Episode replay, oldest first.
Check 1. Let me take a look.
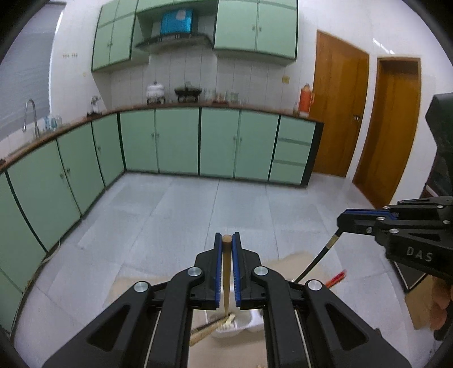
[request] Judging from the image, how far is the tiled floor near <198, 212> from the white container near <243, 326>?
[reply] 1.21 m
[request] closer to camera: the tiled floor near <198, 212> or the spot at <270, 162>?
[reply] The tiled floor near <198, 212>
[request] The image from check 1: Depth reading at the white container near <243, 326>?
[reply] 0.20 m
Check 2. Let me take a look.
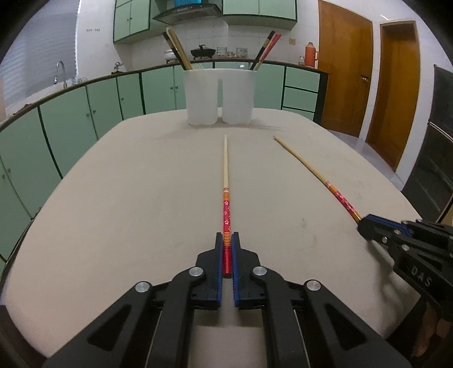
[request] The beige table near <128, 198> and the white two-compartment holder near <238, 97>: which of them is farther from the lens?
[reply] The white two-compartment holder
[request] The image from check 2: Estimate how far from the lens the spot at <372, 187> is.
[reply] 0.19 m
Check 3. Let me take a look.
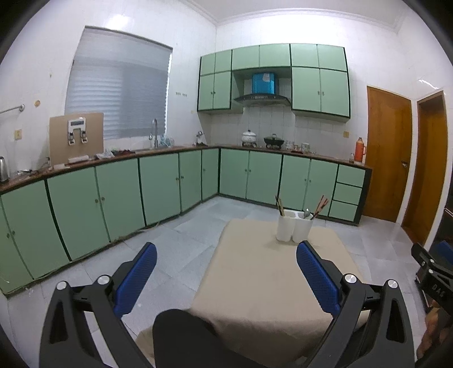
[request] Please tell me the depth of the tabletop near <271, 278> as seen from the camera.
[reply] 0.51 m
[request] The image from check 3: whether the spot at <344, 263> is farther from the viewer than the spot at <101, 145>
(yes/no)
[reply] No
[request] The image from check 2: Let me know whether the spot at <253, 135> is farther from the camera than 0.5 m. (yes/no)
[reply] No
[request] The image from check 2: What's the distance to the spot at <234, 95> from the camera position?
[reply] 0.31 m
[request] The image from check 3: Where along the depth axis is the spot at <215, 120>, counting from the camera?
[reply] 3.03 m
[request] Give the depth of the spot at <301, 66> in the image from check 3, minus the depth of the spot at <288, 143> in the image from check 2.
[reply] 1.38 m
